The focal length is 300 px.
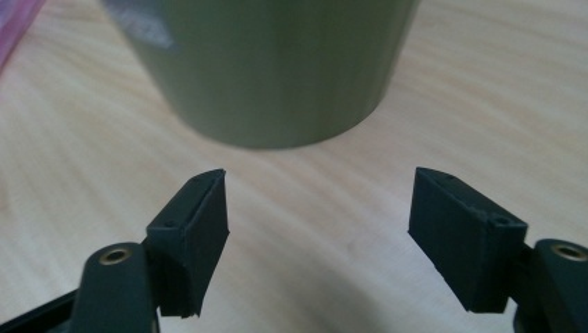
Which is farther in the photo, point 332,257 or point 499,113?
point 499,113

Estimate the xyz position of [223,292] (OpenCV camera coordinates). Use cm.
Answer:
(-3.1, 5.6, 13.4)

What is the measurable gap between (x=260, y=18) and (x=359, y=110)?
3.34 inches

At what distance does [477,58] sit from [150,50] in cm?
21.5

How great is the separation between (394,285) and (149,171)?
14.3cm

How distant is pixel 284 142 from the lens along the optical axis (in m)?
0.17

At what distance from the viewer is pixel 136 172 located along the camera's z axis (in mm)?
173

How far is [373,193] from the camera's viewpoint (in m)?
0.16

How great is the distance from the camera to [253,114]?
0.508ft

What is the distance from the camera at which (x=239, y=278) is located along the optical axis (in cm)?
13.7

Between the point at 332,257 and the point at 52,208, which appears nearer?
the point at 332,257

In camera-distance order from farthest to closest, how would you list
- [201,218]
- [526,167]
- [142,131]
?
[142,131] > [526,167] > [201,218]

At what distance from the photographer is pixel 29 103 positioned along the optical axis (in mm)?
215

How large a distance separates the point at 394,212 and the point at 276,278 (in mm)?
66

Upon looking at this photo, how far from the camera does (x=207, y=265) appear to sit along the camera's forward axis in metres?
0.08

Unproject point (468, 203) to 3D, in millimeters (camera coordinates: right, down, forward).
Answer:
(43, 9, 74)

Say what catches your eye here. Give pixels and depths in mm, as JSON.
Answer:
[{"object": "bucket wall", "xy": [278, 68], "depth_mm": 132}]

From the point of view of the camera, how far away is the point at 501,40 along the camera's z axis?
22.7cm
